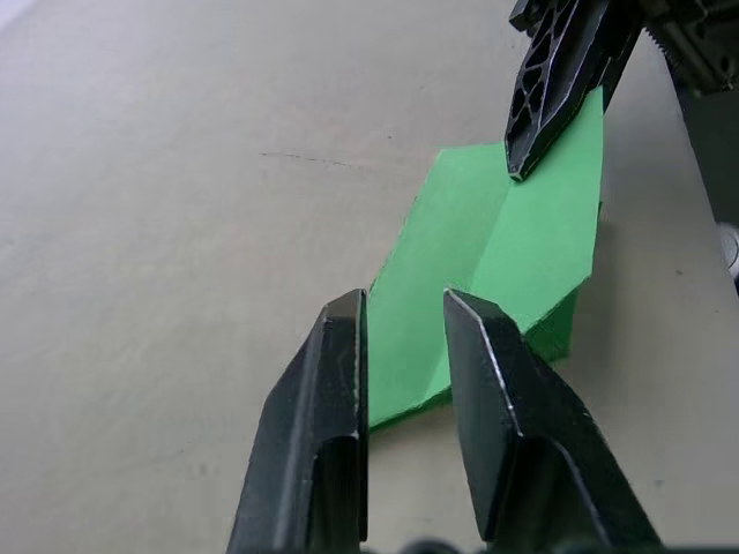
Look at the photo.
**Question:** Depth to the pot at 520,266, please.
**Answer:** This image doesn't seem to have a pot in it.

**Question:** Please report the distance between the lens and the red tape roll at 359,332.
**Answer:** I don't see the red tape roll anywhere in the frame.

**Question:** is the spot at pixel 714,285 further away than 350 millimetres from cam
Yes or no?
**Answer:** no

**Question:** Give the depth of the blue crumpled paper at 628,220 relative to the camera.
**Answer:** There isn't a blue crumpled paper in this view.

**Question:** What distance is the paper at 498,254 from the camera at?
**Answer:** 169 millimetres, roughly.

